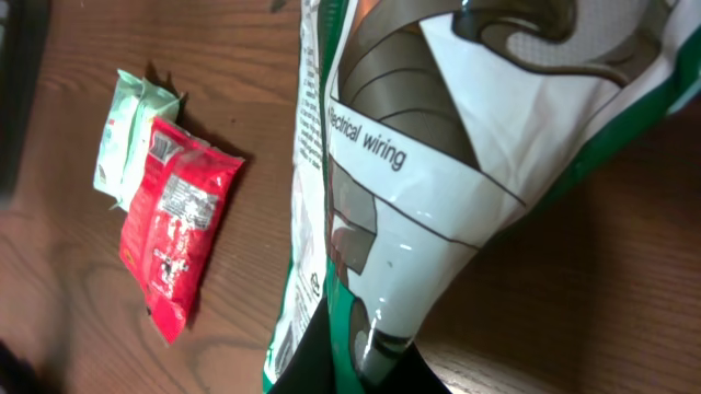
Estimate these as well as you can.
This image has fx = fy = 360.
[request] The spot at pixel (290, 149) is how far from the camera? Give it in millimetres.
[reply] It's about 259 millimetres away.
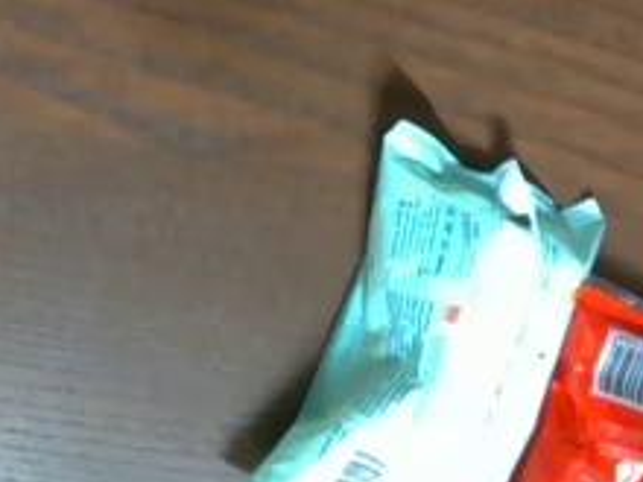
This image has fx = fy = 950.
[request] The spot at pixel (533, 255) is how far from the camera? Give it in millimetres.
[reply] It's about 279 millimetres away.
